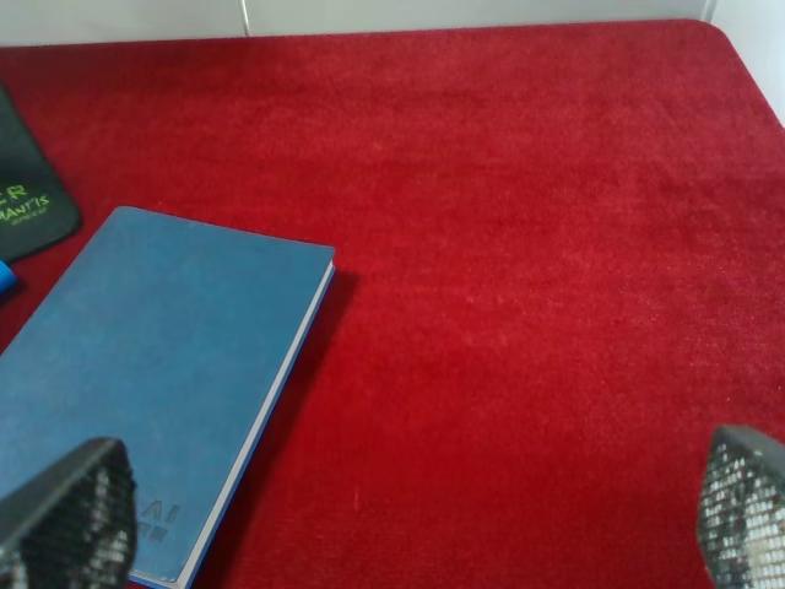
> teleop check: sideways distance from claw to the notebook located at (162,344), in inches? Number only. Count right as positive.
-4.9
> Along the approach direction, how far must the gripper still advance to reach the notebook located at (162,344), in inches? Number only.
11.2
